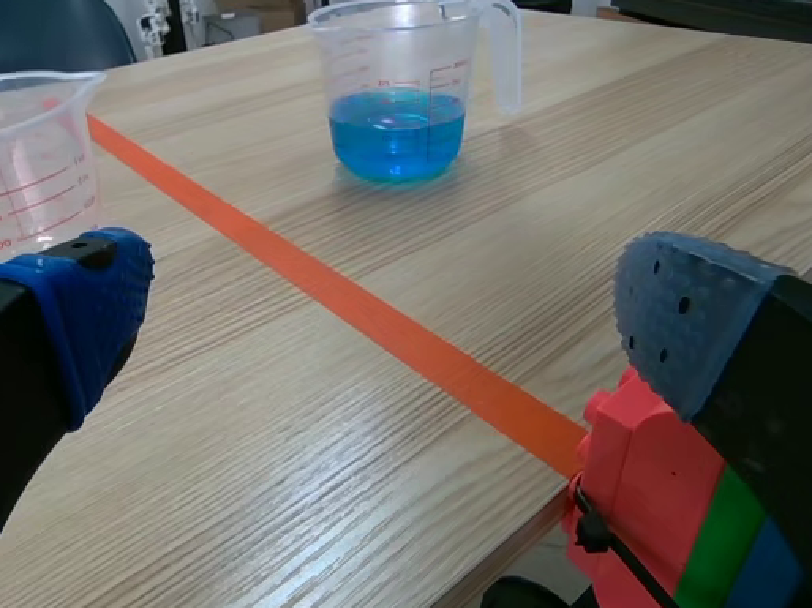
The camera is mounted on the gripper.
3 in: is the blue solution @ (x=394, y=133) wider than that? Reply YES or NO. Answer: NO
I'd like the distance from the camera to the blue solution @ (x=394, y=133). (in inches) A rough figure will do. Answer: 13 in
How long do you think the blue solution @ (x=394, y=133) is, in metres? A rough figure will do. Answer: 0.07 m
